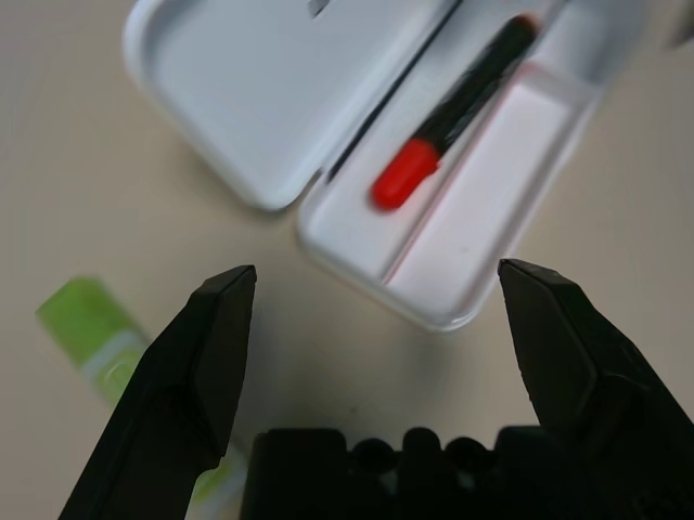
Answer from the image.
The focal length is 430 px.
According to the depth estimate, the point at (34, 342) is 0.172 m from the camera.
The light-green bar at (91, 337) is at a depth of 0.172 m.
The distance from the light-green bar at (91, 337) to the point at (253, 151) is 0.100 m.
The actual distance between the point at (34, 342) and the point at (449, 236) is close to 0.178 m.
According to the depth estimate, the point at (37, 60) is 0.213 m from the camera.
